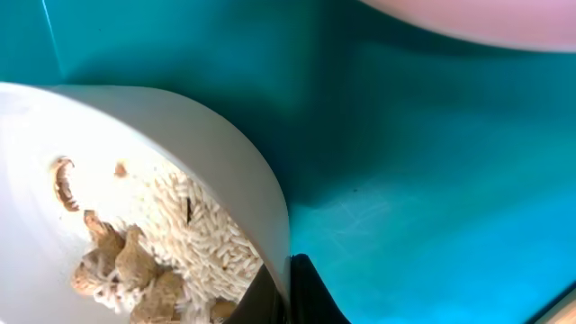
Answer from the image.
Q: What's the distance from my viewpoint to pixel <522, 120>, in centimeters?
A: About 8.3 centimeters from the camera.
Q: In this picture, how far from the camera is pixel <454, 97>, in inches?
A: 3.3 inches, roughly.
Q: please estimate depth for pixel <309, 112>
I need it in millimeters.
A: Roughly 96 millimeters.
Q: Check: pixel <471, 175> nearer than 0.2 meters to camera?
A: Yes.
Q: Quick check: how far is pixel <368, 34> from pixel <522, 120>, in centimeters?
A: It's about 5.0 centimeters.
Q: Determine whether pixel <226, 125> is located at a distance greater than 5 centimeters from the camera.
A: Yes.
